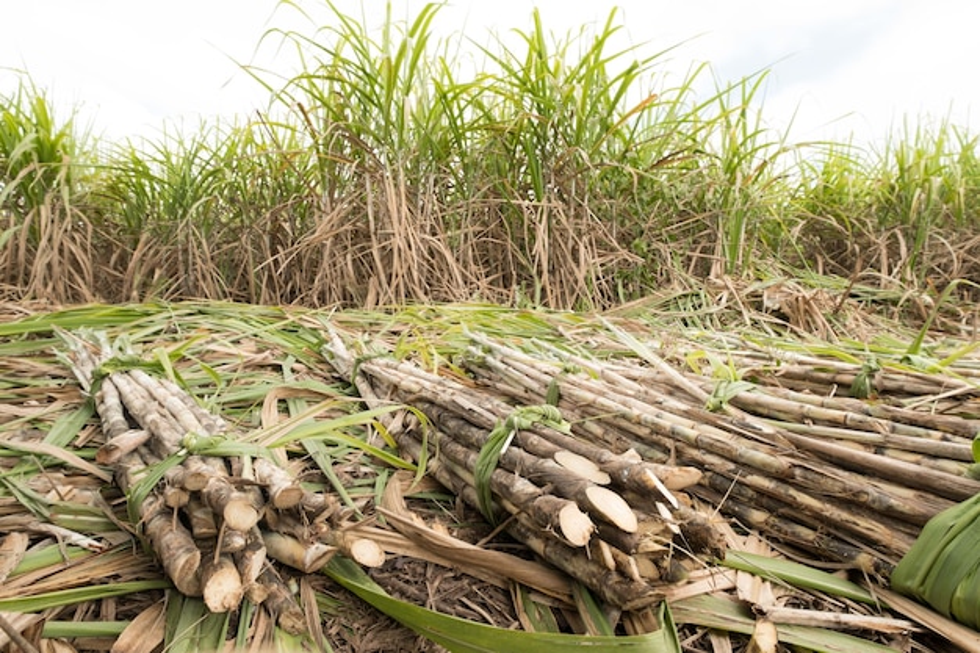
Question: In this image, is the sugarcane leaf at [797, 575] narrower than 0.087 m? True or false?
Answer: True

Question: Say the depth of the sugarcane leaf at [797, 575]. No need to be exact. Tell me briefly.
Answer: 1.3 m, roughly.

